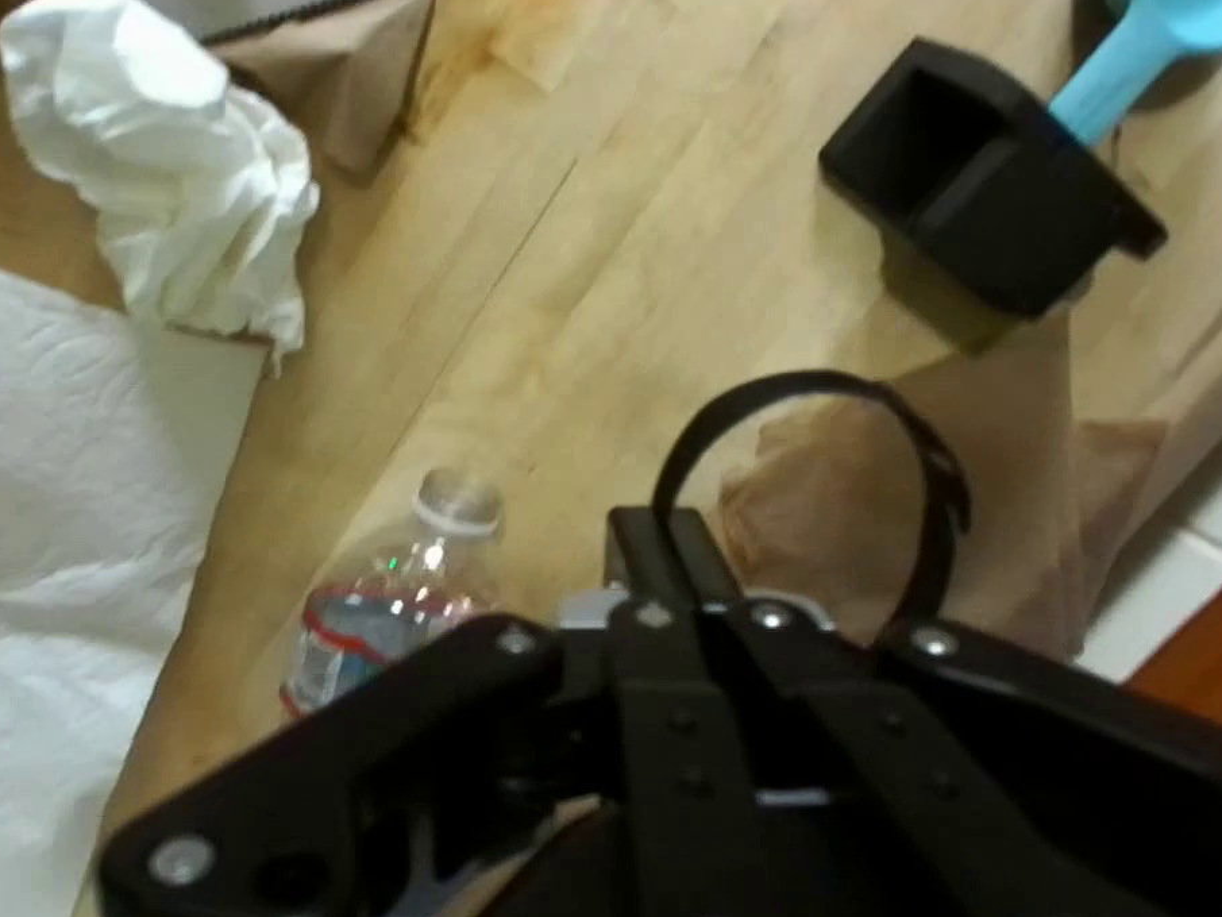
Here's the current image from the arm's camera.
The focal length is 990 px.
Depth reading at the black box (mm)? Roughly is fine. Spell it out. -> two hundred eighty-nine millimetres
The black box — how long is it (mm)? Roughly is fine. Spell it out. -> eighty-nine millimetres
